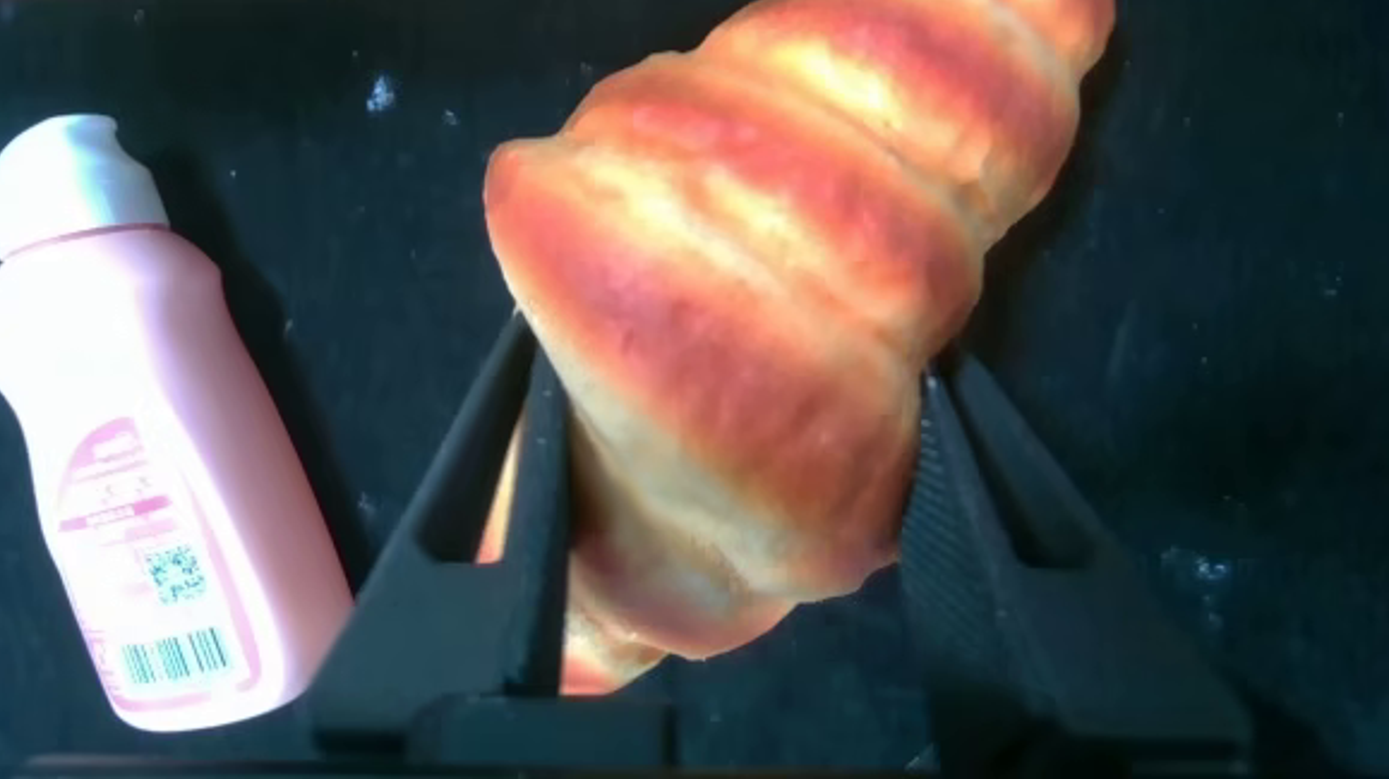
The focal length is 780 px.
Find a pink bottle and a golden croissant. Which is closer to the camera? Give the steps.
Pink bottle: at (133, 492), depth ~ 13.7 cm
Golden croissant: at (792, 276), depth ~ 9.8 cm
Comparison: 9.8 < 13.7
Closer to the camera: golden croissant
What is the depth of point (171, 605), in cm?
14.0
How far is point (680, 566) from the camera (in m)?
0.106
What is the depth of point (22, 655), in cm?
20.1
